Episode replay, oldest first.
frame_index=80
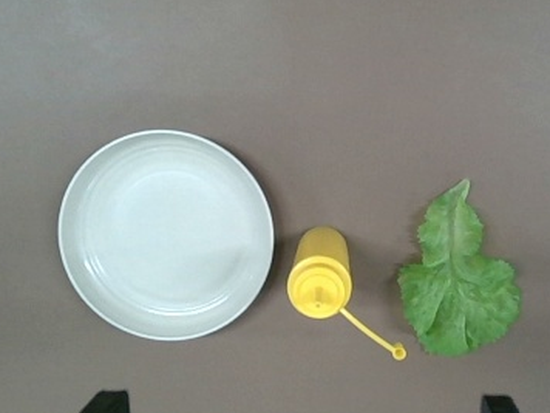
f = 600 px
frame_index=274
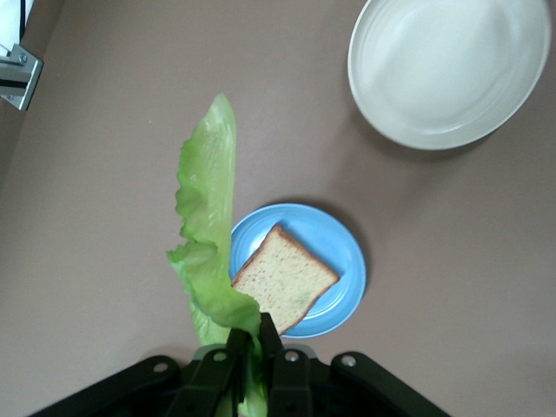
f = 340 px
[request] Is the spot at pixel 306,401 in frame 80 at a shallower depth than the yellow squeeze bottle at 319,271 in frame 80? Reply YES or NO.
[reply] NO
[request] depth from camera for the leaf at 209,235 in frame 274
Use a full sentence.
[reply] The camera sees the leaf at 209,235 in frame 274 at a depth of 15.0 cm.
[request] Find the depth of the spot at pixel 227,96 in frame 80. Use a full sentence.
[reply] From the lens, the spot at pixel 227,96 in frame 80 is about 56.9 cm away.
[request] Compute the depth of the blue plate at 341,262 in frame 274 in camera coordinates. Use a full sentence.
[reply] The z-distance from the camera to the blue plate at 341,262 in frame 274 is 45.0 cm.
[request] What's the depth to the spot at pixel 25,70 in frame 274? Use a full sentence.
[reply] The estimated depth of the spot at pixel 25,70 in frame 274 from the camera is 46.6 cm.
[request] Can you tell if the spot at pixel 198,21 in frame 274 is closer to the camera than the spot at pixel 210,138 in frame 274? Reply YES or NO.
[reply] NO
